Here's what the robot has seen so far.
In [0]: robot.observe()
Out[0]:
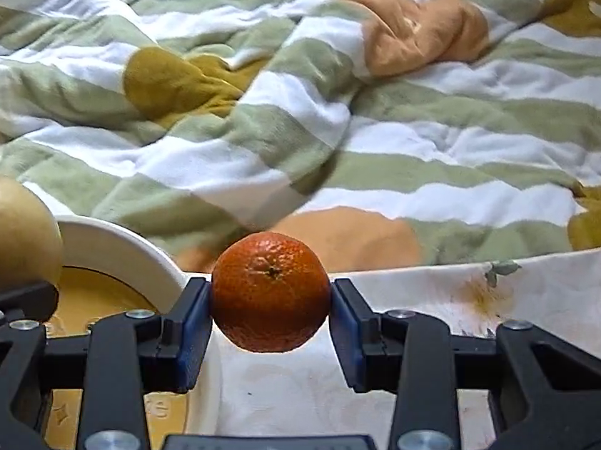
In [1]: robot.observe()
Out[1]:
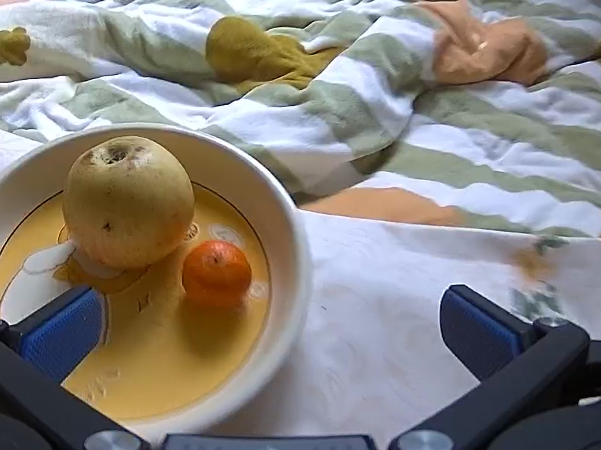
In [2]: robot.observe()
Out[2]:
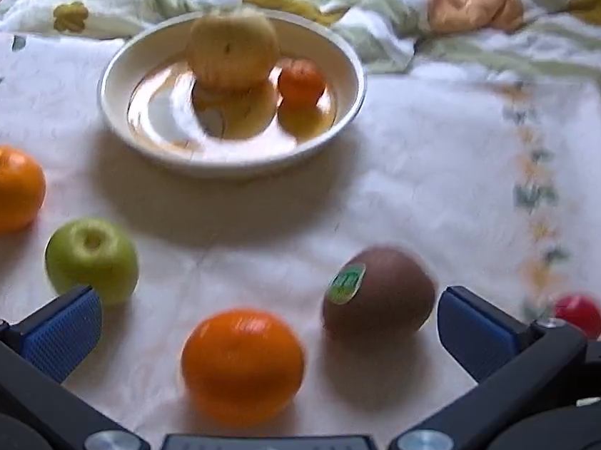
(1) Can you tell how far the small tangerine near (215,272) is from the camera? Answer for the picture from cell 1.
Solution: around 249 millimeters
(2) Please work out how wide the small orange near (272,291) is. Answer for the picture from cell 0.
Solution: around 30 millimeters
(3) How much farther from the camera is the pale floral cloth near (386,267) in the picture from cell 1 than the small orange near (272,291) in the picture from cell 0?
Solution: 170 millimeters
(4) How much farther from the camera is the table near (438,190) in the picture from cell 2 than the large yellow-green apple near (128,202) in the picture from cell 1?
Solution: 94 millimeters
